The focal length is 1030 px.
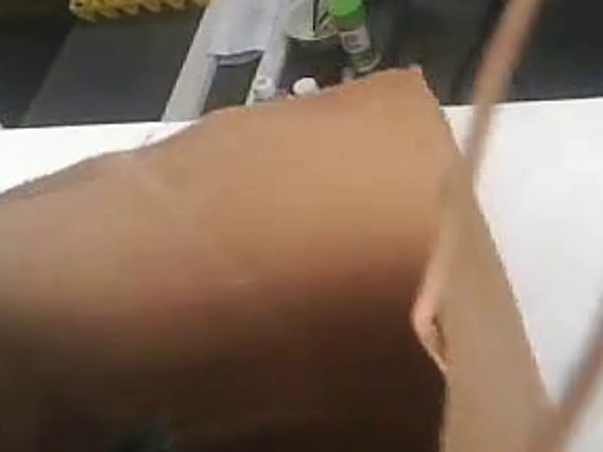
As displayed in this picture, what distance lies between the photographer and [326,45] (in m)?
1.776

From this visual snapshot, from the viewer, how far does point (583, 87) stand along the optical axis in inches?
62.16

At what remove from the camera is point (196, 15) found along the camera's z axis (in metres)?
2.076

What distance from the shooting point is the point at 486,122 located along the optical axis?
0.614 metres

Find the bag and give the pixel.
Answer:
(154, 312)

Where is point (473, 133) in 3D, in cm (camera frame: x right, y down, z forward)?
(9.9, -5.3, 58.5)

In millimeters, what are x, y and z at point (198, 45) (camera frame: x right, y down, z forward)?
(-188, -333, 1938)

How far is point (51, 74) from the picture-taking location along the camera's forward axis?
2120 millimetres

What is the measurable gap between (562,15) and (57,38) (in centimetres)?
106.0

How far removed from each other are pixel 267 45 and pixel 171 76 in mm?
235

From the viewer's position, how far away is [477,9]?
5.909 feet

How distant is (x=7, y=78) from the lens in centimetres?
217.1

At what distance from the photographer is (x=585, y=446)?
1.501ft

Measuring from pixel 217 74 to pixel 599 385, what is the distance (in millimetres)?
1454
